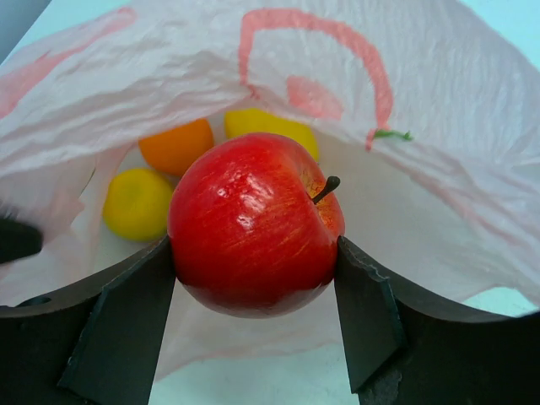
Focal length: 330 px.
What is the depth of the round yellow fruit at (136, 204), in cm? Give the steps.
Physical size: about 7.8 cm
Edge pixels: (130, 239), (143, 168)
Size in the image = sqrt((143 - 130)^2 + (239 - 168)^2) = 72 px
Distance from the camera = focal length * physical size / size in the image = 330 * 7.8 / 72 = 35.8 cm
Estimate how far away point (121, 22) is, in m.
0.113
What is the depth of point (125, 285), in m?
0.092
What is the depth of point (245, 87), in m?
0.120
